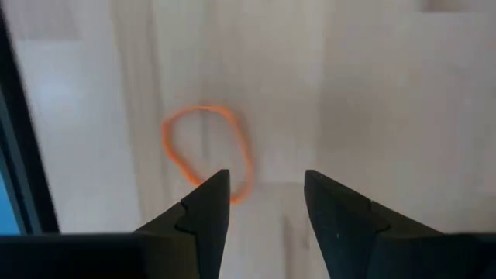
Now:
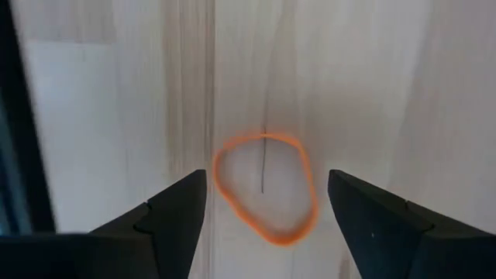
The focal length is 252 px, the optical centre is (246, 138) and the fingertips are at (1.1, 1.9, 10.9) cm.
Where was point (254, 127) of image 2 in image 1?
[194, 100]
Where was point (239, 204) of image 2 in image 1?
[188, 170]
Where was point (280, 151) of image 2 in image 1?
[217, 120]
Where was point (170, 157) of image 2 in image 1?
[130, 129]
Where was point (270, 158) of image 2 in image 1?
[210, 127]
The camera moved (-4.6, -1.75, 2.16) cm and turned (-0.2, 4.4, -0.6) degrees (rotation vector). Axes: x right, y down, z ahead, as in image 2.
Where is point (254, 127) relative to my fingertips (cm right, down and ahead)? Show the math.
In image 1: (194, 100)
Lens distortion: small
Corrected for the turn = (194, 100) rotated by (0.2, -4.4, 0.6) degrees = (174, 98)
Shift in x = 174 - 254 = -80 px
Pixels from centre = 174 - 246 = -72 px
Depth = (focal length * move right - pixels from centre * move ahead) / shift = (252 * (-4.6) - (-72) * 2.16) / (-80) = (-1159.2 - (-155.52)) / (-80) = -1003.68 / (-80) = 12.5 cm
Right of the camera = (x - centre x) * depth / focal length = (254 - 246) * 12.5 / 252 = 0.4 cm
Down from the camera = (y - centre y) * depth / focal length = (127 - 138) * 12.5 / 252 = -0.5 cm
From the fingertips = (right, down, depth) - fingertips = (0.4, -0.5, 12.5) - (1.1, 1.9, 10.9) = (-0.7, -2.4, 1.6) cm
Between the fingers? no
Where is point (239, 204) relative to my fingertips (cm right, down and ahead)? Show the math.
In image 1: (188, 170)
Lens distortion: small
Corrected for the turn = (188, 170) rotated by (0.2, -4.4, 0.6) degrees = (167, 169)
Shift in x = 167 - 239 = -72 px
Pixels from centre = 167 - 246 = -79 px
Depth = (focal length * move right - pixels from centre * move ahead) / shift = (252 * (-4.6) - (-79) * 2.16) / (-72) = (-1159.2 - (-170.64)) / (-72) = -988.56 / (-72) = 13.7 cm
Right of the camera = (x - centre x) * depth / focal length = (239 - 246) * 13.7 / 252 = -0.4 cm
Down from the camera = (y - centre y) * depth / focal length = (204 - 138) * 13.7 / 252 = 3.6 cm
From the fingertips = (right, down, depth) - fingertips = (-0.4, 3.6, 13.7) - (1.1, 1.9, 10.9) = (-1.5, 1.7, 2.8) cm
Between the fingers? no
